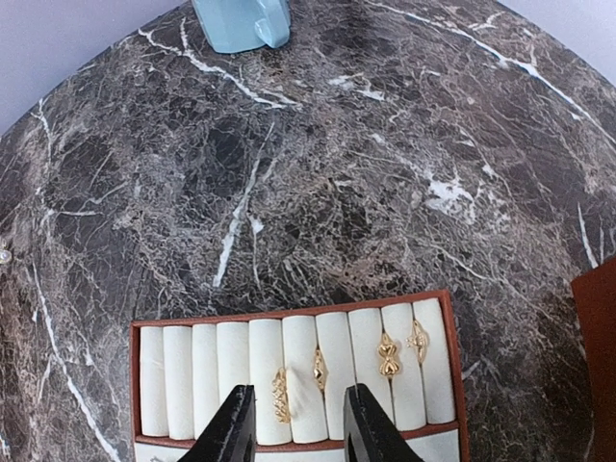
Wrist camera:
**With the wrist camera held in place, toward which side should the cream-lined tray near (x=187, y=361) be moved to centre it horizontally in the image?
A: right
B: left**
A: right

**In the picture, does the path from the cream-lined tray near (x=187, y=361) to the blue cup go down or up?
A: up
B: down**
A: up

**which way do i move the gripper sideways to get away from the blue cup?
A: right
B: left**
A: right

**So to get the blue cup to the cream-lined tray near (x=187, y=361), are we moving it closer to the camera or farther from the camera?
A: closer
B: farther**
A: closer

